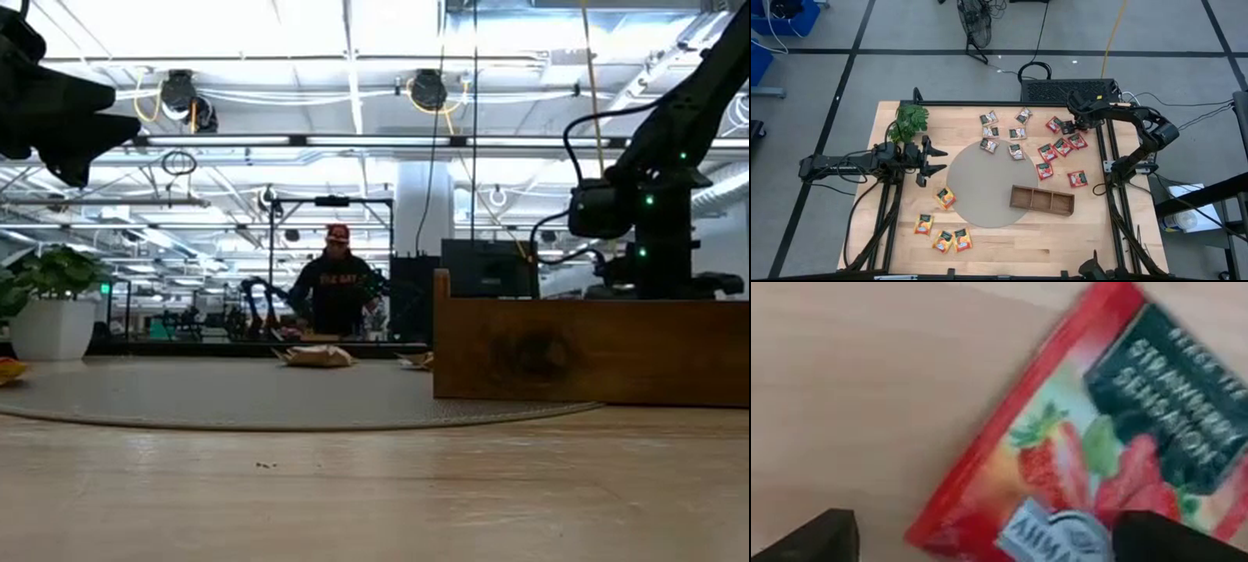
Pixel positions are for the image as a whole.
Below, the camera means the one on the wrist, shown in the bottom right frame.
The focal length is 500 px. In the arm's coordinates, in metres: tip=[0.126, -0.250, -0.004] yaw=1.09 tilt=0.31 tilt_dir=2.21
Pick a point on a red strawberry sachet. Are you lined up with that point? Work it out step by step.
Red strawberry sachet: at (1112, 487)
Where the gripper would land: (985, 519)
Error right in the picture ≈ 0.029 m
Error up in the picture ≈ 0.006 m
Picture right, in the arm's axes = (cos(yaw), sin(yaw)) = (cos(1.09), sin(1.09)) = (0.462, 0.887)
Picture up, in the arm's axes = (-sin(yaw), cos(yaw)) = (-0.887, 0.462)
Move = error right × picture right + error up × picture up = 0.029 × (0.462, 0.887) + 0.006 × (-0.887, 0.462) = (0.008, 0.028) m
Goal = tip + move = (0.126, -0.250) + (0.008, 0.028) = (0.134, -0.222) m
Distance to move = √(0.008² + 0.028²) = 0.029 m
Lined up (within 0.02 m)? 0.029 ≥ 0.02, so no
